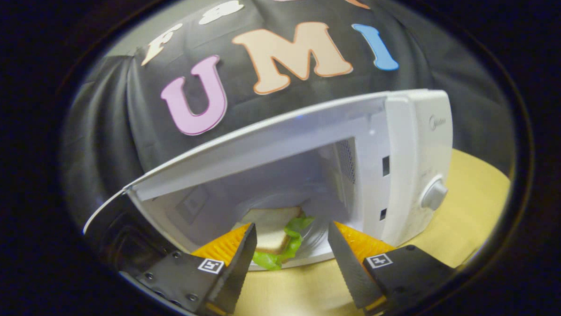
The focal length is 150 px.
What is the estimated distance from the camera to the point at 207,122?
17.82 inches

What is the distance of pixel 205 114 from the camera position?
0.44 metres

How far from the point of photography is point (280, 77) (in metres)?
0.41

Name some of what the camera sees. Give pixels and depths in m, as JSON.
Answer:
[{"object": "microwave", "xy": [410, 168], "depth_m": 0.095}, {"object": "sandwich", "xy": [274, 233], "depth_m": 0.186}]

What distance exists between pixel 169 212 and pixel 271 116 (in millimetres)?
403

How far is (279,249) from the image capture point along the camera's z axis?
0.16 m

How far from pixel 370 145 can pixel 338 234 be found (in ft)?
0.30

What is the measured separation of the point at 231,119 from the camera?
45.8 cm

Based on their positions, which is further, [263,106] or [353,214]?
[263,106]

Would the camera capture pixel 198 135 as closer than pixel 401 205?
No

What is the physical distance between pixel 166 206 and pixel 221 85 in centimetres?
43.3

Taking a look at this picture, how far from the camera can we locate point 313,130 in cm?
10.9

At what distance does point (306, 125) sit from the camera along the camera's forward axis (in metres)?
0.11

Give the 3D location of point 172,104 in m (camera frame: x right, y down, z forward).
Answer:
(-0.403, -0.226, 0.420)

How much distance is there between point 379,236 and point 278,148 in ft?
0.68

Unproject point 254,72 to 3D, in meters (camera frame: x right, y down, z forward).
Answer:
(-0.087, -0.310, 0.406)

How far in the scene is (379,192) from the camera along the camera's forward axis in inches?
5.20

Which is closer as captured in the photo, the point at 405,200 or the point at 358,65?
the point at 405,200
